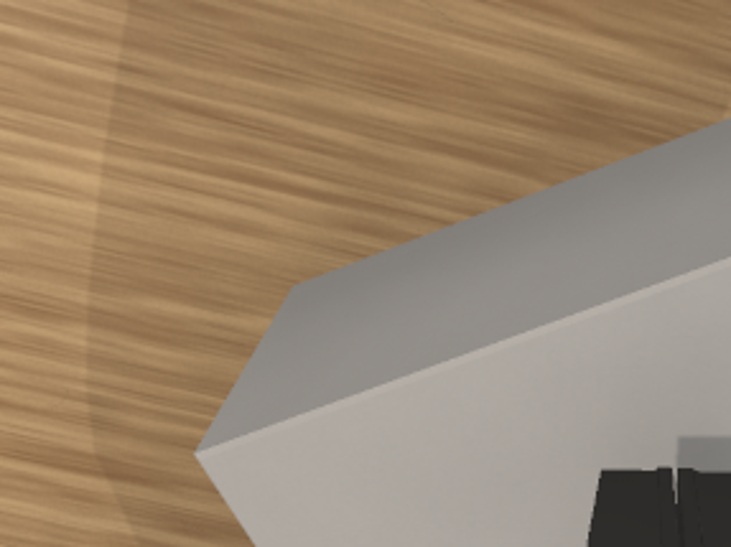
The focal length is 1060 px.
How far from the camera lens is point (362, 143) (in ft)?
0.62

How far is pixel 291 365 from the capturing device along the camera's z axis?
0.17 meters

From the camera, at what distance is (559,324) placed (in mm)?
137

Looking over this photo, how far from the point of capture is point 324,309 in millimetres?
183

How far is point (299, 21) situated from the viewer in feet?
0.59

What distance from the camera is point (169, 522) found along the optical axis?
232mm

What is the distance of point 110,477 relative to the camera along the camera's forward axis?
0.23 meters
